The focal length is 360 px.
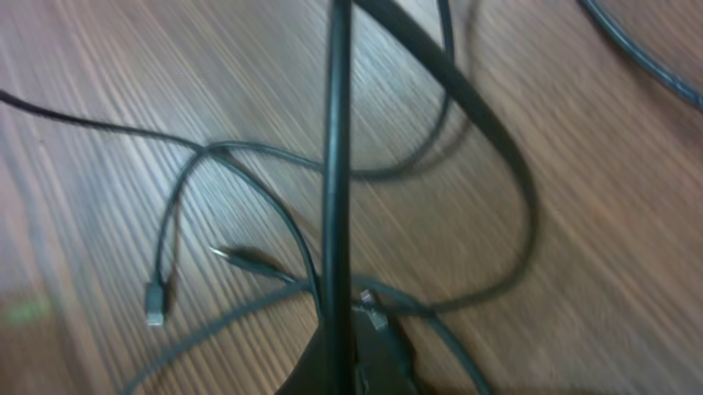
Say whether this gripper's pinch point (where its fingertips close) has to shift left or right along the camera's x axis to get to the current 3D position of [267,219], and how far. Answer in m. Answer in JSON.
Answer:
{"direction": "left", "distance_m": 0.037}

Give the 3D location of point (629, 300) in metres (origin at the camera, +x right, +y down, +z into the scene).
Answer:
(0.092, 0.034, 0.115)

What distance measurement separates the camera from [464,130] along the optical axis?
133 millimetres

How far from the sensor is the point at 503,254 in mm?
128

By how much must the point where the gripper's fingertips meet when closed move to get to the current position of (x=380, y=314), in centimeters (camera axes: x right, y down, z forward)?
(1.3, 1.2, 4.8)

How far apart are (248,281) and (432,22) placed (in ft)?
0.450

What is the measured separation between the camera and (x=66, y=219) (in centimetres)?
21.7

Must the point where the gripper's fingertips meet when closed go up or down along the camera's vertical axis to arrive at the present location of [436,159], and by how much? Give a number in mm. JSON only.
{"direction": "up", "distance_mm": 49}

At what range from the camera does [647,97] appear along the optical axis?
114 millimetres

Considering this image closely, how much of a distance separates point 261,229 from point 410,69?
0.095m

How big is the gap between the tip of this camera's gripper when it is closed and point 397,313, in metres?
0.053

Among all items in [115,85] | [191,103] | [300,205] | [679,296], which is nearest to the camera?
[679,296]

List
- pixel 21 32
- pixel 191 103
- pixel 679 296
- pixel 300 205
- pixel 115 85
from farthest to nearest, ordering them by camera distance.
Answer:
1. pixel 21 32
2. pixel 115 85
3. pixel 191 103
4. pixel 300 205
5. pixel 679 296

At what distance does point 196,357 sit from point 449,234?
14.0 cm

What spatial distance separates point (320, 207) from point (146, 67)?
0.130m

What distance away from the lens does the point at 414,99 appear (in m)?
0.140

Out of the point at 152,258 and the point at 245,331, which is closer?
the point at 245,331

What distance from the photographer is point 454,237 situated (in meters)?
0.134

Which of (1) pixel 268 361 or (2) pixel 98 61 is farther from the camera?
(2) pixel 98 61

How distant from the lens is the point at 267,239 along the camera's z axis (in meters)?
0.164

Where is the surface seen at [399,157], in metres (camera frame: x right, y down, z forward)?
(0.020, -0.016, 0.142)

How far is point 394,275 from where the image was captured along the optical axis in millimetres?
143

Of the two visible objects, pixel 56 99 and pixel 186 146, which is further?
pixel 56 99

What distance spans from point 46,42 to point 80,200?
4.18 inches

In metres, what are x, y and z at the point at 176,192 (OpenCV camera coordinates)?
(-0.089, -0.002, 0.184)

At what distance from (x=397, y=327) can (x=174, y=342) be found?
0.121 meters

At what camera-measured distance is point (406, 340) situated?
14.1cm
